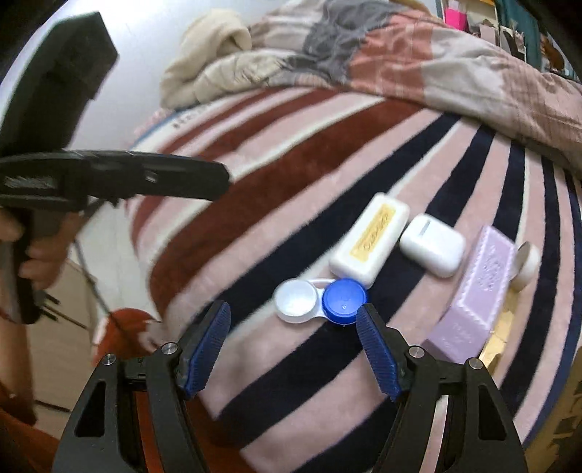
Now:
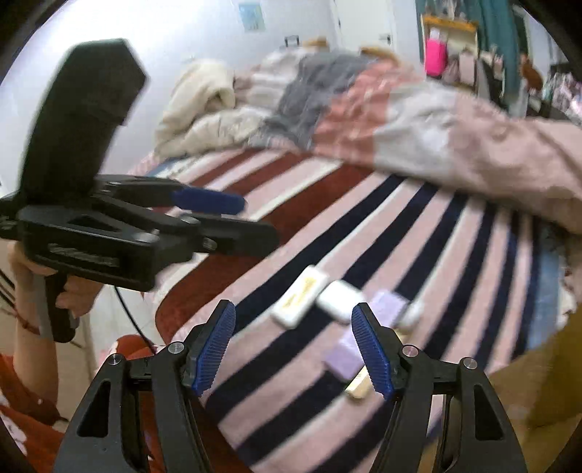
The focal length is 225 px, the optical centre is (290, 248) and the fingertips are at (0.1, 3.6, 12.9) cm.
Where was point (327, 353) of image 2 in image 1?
[428, 326]
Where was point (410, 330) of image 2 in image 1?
[524, 285]
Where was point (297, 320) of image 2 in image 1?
[373, 271]
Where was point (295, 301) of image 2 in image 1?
[369, 242]
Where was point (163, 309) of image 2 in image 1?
[158, 270]
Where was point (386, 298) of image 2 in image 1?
[495, 239]
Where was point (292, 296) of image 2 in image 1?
[363, 234]
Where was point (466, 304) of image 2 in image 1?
[559, 261]
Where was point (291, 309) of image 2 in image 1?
[365, 253]
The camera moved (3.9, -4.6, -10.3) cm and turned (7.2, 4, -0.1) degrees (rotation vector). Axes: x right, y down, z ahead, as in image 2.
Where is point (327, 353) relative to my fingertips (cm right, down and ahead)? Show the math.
Match in image 1: (428, 326)
Lens distortion: too large to triangulate
Depth by eye ≈ 22.5 cm
Right of the camera ≈ 4.1 cm
Down from the camera ≈ 11.5 cm
Offset = (right, down, depth) - fingertips = (4.1, 11.5, 22.5) - (0.1, 3.6, 12.9) = (4.0, 7.9, 9.6) cm
Is that point where the fingertips would close? no
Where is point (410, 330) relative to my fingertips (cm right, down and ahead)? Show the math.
Match in image 1: (524, 285)
Lens distortion: too large to triangulate
Depth by eye ≈ 20.4 cm
Right of the camera ≈ 12.8 cm
Down from the camera ≈ 8.7 cm
Offset = (right, down, depth) - fingertips = (12.8, 8.7, 20.4) - (0.1, 3.6, 12.9) = (12.7, 5.1, 7.5) cm
Is that point where the fingertips would close? no
